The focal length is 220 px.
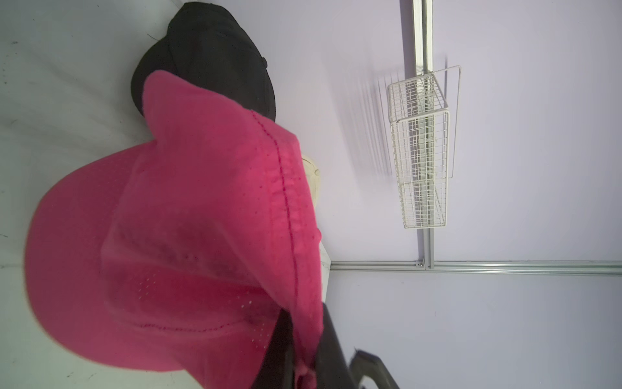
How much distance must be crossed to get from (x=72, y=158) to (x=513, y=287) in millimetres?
1104

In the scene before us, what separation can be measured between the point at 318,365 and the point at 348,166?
60.7 cm

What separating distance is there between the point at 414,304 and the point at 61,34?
3.361ft

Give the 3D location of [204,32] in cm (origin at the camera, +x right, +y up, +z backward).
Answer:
(-14.5, 21.5, -31.3)

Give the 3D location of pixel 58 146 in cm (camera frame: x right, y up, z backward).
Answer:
(-25.7, 4.4, -22.6)

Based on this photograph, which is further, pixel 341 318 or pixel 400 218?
pixel 341 318

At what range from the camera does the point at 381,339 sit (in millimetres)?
761

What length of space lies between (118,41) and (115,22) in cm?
2.3

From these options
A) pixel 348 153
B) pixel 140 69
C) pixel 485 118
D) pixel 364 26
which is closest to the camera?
pixel 140 69

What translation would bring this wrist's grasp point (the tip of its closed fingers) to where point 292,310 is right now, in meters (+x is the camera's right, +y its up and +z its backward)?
(-0.005, 0.013, 0.020)

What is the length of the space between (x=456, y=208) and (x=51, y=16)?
858 mm

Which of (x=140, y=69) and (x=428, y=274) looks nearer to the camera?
(x=140, y=69)

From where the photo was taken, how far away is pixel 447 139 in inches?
19.35

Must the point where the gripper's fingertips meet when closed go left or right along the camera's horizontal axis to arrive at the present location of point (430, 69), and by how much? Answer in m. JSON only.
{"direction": "right", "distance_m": 0.237}

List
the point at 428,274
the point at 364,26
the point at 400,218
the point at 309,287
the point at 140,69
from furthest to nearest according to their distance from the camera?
the point at 428,274 → the point at 400,218 → the point at 364,26 → the point at 140,69 → the point at 309,287

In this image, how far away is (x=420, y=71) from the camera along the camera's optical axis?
1.381ft

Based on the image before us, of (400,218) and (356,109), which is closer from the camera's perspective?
(356,109)

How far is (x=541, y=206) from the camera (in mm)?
578

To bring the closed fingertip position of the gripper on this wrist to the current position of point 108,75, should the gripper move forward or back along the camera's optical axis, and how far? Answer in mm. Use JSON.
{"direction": "forward", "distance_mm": 178}

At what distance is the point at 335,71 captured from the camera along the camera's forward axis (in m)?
0.48

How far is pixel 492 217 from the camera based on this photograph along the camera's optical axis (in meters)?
0.64

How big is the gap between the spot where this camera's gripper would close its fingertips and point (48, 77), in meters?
0.34

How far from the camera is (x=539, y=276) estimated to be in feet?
2.33

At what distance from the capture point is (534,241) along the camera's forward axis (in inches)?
25.89

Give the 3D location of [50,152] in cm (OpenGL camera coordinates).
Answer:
(-26.0, 3.7, -22.0)

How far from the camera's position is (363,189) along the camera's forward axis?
690 mm

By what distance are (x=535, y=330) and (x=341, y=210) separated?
641 mm
